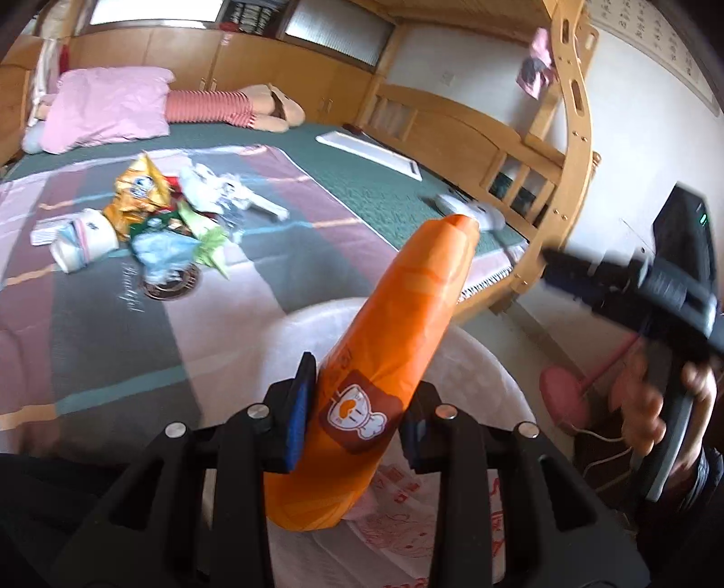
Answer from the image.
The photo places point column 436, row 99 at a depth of 49.9 inches.
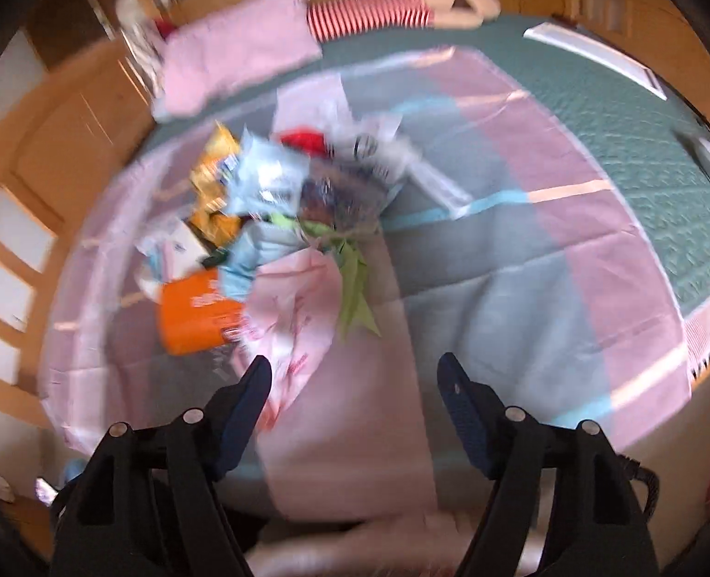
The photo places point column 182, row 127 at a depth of 23.1 inches.
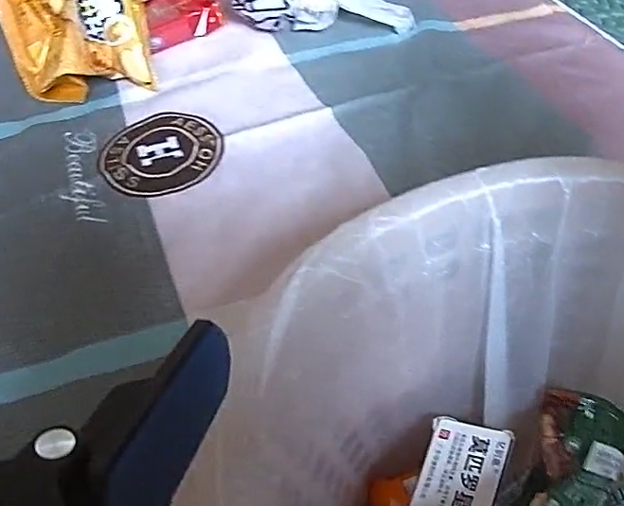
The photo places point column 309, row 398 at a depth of 9.1 inches.
